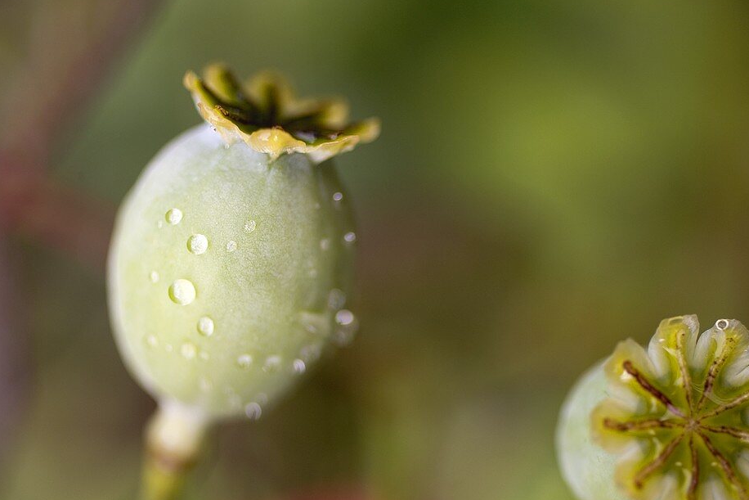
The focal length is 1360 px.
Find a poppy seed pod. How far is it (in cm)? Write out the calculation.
Position in the image: (237, 250)
Edge pixels: (191, 412), (280, 79)
Span in the image = √((280 − 191)² + (412 − 79)²) = 345 px
Real span ≈ 3.4 cm
Depth = focal length × real span ÷ span in the image = 1360 × 3.4 ÷ 345 = 13.4 cm
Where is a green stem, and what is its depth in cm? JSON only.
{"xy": [163, 489], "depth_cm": 15.6}
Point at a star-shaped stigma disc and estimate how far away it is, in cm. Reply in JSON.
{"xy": [697, 423], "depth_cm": 13.5}
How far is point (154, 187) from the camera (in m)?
0.136
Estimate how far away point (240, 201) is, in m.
0.131
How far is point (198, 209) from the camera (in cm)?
13.2
